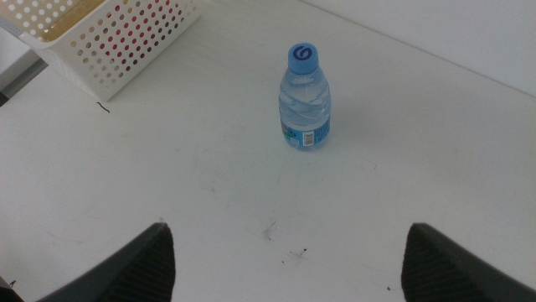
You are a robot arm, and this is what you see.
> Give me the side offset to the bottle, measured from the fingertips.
0.034 m to the right
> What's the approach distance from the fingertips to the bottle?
0.321 m
